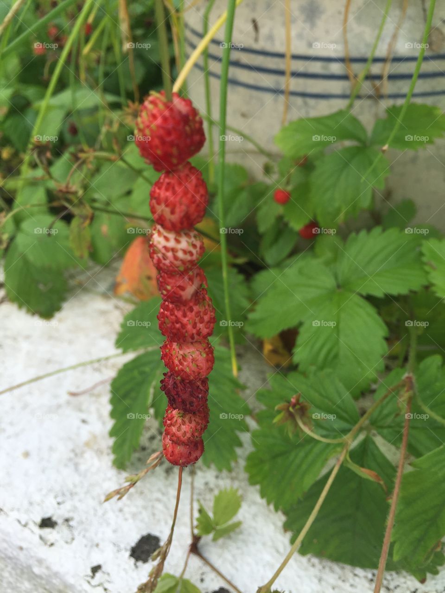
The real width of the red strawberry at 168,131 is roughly 1.3 cm.
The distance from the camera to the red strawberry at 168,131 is 16.2 cm.
